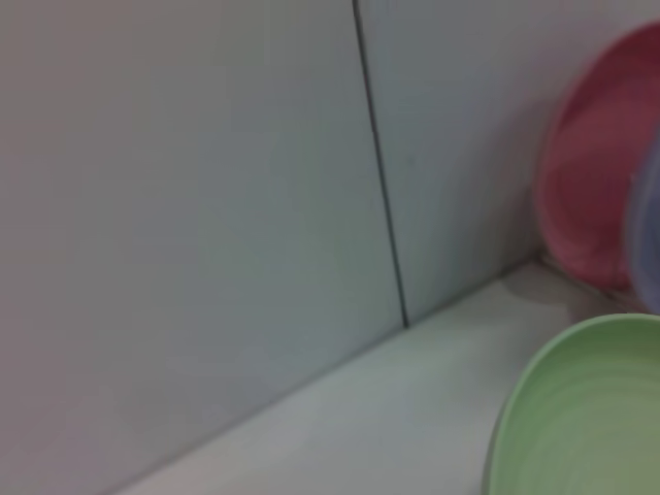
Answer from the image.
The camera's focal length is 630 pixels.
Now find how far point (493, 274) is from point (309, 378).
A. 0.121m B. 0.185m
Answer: B. 0.185m
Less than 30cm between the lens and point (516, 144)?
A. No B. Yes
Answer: A. No
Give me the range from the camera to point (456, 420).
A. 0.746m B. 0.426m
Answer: B. 0.426m
